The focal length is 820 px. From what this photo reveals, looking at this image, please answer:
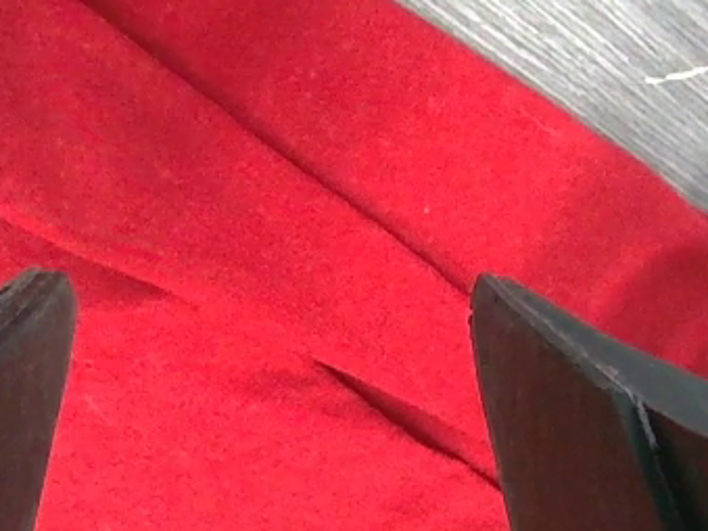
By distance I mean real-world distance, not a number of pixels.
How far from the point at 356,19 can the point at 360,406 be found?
113mm

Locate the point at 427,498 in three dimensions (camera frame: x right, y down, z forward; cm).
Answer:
(2.3, 7.4, 27.2)

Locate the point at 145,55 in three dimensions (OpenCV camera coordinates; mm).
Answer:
(-50, -50, 191)

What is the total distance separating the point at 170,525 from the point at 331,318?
0.079 meters

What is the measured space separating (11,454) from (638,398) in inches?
3.30

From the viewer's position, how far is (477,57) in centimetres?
22.4

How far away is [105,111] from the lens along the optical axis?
0.628 feet

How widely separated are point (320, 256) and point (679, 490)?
6.11 inches

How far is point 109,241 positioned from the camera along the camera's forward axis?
20.2 centimetres

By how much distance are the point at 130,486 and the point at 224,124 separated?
10.8 cm

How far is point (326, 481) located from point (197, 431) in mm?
45

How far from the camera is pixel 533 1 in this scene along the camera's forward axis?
227 millimetres

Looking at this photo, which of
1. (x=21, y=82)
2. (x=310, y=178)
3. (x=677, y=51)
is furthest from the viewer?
(x=677, y=51)

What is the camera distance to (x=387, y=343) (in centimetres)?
24.3

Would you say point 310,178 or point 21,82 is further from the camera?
point 310,178

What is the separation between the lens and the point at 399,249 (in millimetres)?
234

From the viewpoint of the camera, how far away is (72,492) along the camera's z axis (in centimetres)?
23.0

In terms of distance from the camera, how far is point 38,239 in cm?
20.1

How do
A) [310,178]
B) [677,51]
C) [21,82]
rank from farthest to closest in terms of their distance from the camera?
[677,51]
[310,178]
[21,82]

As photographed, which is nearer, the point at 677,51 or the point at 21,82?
the point at 21,82

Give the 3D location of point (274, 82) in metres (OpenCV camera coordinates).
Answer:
(-0.021, -0.047, 0.207)

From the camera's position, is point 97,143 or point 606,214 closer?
point 97,143

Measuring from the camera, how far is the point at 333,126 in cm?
21.7
